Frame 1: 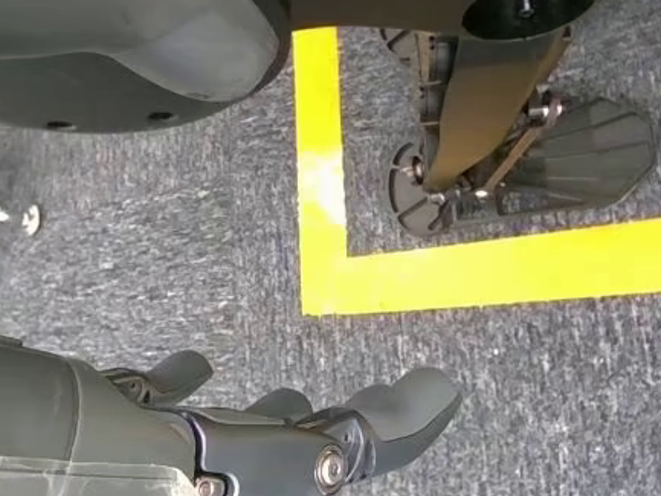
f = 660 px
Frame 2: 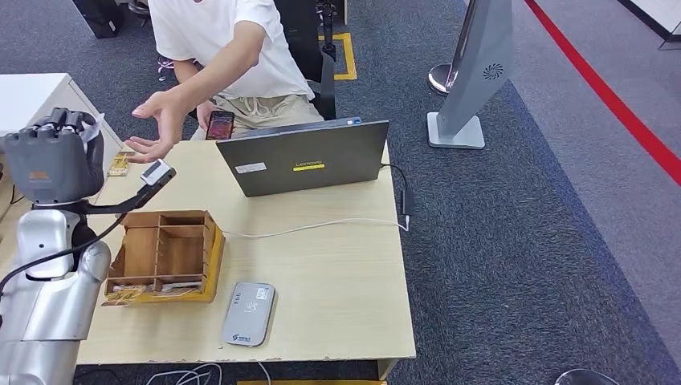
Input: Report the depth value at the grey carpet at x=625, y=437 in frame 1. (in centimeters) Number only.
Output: 70.5
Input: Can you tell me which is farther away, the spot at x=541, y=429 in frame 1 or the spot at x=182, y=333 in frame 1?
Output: spot at x=182, y=333 in frame 1
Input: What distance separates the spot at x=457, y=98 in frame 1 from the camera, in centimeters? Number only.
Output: 43.1
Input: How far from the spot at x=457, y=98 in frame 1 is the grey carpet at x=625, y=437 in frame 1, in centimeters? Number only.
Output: 45.7
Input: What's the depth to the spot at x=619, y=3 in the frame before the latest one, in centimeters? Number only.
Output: 76.3
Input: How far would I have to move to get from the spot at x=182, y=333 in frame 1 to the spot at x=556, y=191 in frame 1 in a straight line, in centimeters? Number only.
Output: 62.0
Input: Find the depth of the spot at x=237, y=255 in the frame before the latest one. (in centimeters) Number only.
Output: 102.3
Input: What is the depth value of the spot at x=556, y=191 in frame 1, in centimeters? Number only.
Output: 75.5
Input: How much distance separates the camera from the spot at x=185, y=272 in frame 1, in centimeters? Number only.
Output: 108.3
